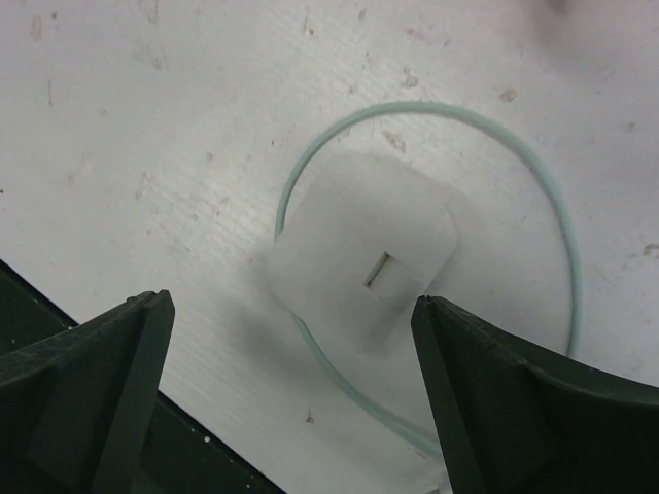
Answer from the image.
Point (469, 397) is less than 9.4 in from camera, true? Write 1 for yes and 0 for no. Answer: 1
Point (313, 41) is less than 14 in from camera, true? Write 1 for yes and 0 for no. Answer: 1
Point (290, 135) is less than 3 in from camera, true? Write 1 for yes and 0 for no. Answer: 0
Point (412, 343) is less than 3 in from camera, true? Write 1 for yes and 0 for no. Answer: 0
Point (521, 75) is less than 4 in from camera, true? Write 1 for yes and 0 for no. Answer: 0
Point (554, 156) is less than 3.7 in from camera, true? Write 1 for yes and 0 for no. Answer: 0
